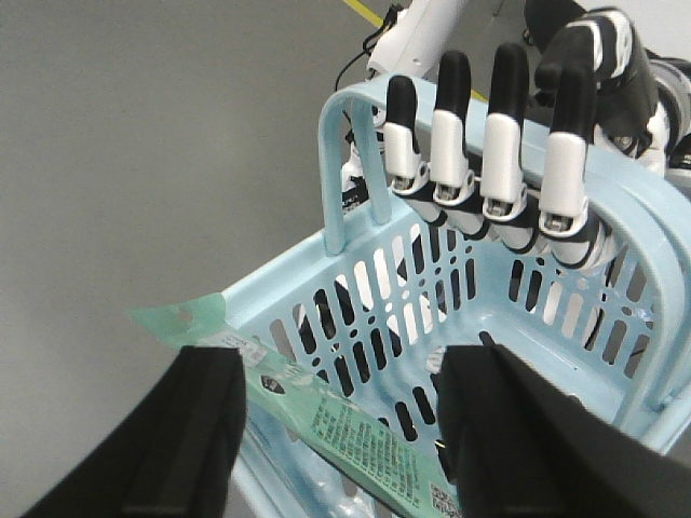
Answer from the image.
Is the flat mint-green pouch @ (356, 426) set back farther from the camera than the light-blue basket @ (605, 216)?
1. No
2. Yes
2
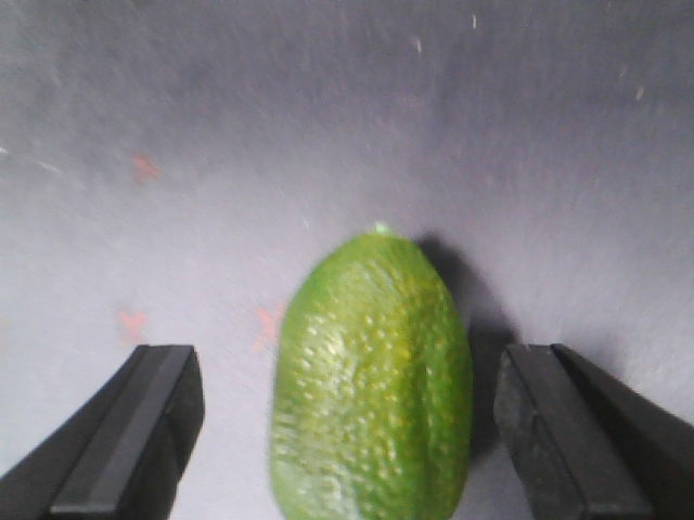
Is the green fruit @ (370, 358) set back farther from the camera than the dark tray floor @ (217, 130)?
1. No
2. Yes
1
